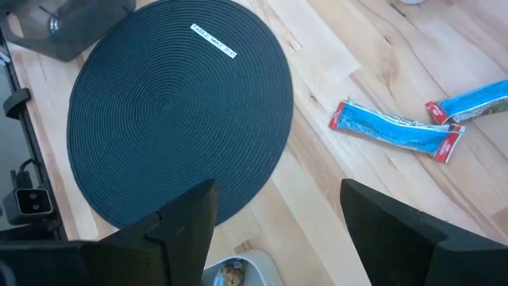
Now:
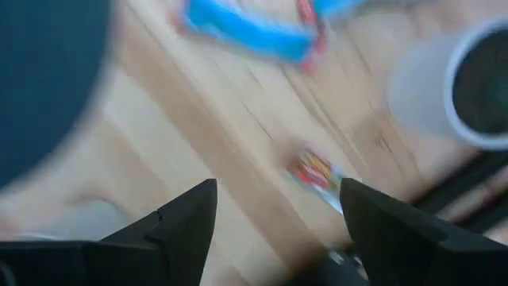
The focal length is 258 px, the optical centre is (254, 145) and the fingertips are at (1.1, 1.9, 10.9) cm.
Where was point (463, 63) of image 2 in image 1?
out of view
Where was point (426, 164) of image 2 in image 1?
out of view
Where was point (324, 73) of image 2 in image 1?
[457, 161]
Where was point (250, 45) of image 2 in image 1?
[388, 136]
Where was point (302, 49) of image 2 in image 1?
[435, 141]
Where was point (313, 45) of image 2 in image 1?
[446, 138]
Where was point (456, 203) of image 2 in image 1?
out of view
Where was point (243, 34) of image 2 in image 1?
[383, 128]
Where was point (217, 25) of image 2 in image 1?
[360, 121]
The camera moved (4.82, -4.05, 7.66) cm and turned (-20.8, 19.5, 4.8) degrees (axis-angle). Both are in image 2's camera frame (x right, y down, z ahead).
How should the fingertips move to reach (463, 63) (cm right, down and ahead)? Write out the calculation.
Same point in image 1: out of view, so can't triangulate
Depth: about 18.4 cm
Right of the camera: about 15.1 cm
Down from the camera: about -5.9 cm
Offset = (right, down, depth) - fingertips = (15.1, -5.9, 18.4) - (1.1, 1.9, 10.9) = (14.0, -7.8, 7.5) cm
Between the fingers? no
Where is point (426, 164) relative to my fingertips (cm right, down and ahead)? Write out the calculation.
Same point in image 1: out of view, so can't triangulate
Depth: about 27.5 cm
Right of the camera: about 18.6 cm
Down from the camera: about 2.1 cm
Offset = (right, down, depth) - fingertips = (18.6, 2.1, 27.5) - (1.1, 1.9, 10.9) = (17.5, 0.2, 16.6) cm
Between the fingers? no
